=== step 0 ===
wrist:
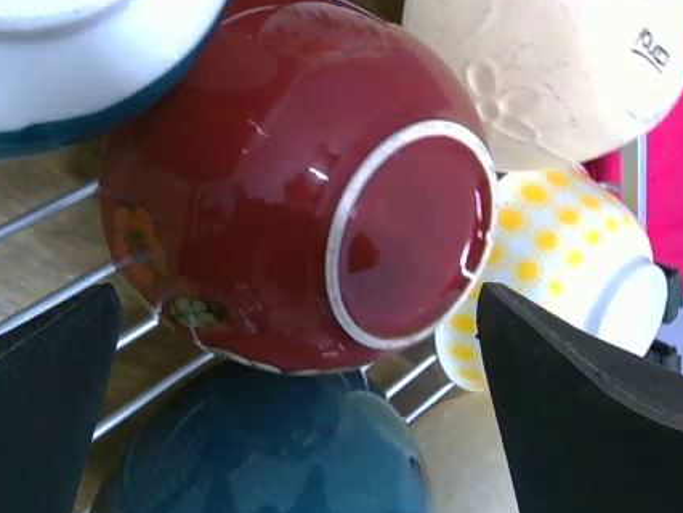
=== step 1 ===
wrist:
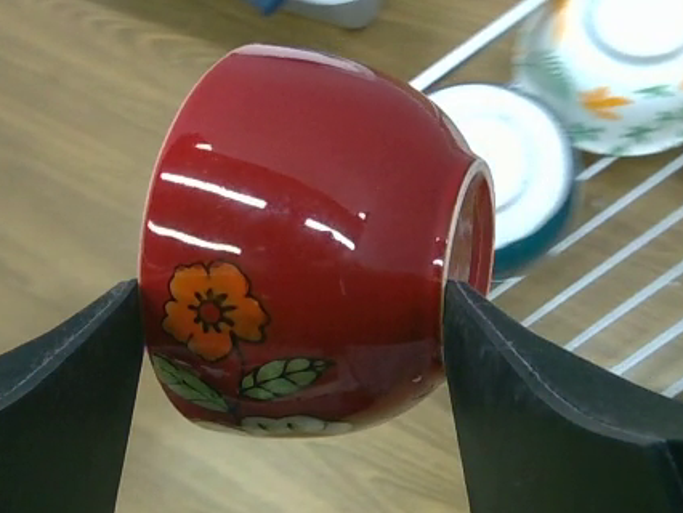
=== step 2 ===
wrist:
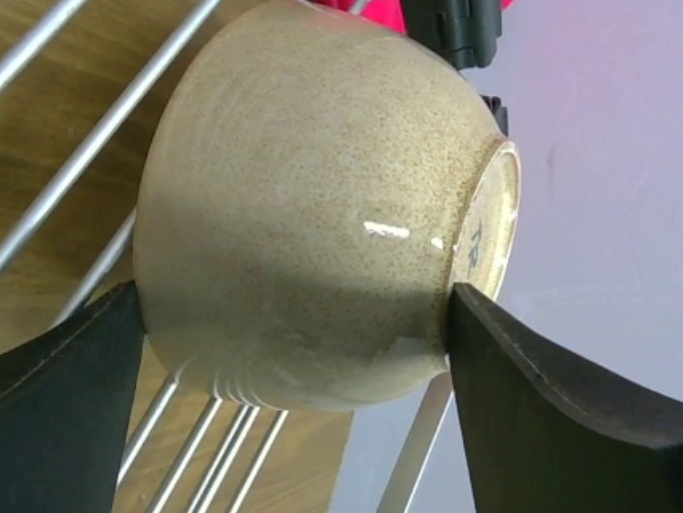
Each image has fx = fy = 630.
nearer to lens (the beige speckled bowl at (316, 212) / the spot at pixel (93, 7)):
the beige speckled bowl at (316, 212)
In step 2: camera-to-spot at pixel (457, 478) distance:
44.4 centimetres
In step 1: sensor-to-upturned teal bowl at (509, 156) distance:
31.1 centimetres
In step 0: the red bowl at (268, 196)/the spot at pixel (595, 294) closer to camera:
the red bowl at (268, 196)
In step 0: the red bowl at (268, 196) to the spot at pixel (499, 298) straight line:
5.3 centimetres
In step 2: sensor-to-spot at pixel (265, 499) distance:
34.5 centimetres
